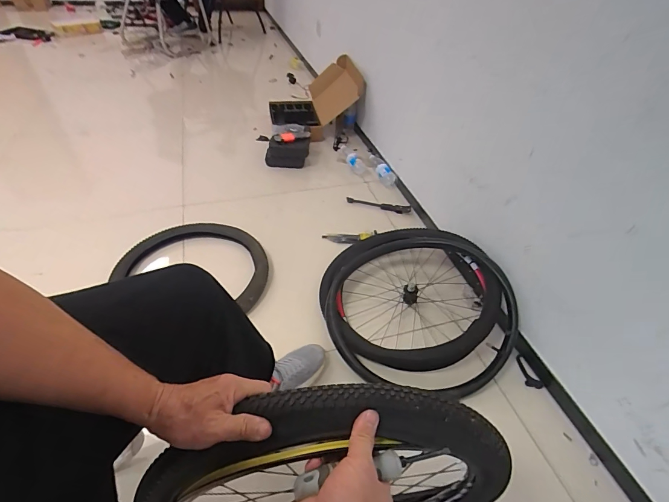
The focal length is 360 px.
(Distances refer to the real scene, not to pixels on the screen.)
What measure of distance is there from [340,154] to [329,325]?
102.7 centimetres

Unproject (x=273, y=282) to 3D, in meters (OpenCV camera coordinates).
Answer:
(-0.199, 0.101, 1.159)

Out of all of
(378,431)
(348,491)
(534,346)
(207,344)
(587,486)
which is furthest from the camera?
(534,346)

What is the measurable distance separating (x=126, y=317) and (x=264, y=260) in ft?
2.076

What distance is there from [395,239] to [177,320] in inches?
30.46

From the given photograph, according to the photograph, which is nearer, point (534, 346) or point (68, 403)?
point (68, 403)

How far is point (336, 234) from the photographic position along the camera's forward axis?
54.10 inches

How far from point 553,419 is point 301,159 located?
1323 mm

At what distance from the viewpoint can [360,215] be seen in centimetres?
148.0

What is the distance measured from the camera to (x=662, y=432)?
2.245ft

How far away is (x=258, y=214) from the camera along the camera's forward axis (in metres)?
1.481

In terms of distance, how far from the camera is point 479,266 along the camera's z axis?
1.057 m

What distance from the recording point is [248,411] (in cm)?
40.0

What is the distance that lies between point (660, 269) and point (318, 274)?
33.75 inches

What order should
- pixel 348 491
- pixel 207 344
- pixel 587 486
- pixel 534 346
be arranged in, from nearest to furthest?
pixel 348 491, pixel 207 344, pixel 587 486, pixel 534 346

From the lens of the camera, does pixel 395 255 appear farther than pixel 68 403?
Yes

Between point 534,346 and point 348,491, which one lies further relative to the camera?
point 534,346

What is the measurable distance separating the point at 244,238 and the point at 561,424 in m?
1.080

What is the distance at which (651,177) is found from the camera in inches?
24.18

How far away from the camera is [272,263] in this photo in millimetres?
1233

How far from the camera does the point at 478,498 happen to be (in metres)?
0.565

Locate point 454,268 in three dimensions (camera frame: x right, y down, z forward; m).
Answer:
(0.380, 0.054, 1.128)

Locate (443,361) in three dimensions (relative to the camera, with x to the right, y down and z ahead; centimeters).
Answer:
(28.2, 28.6, 92.7)
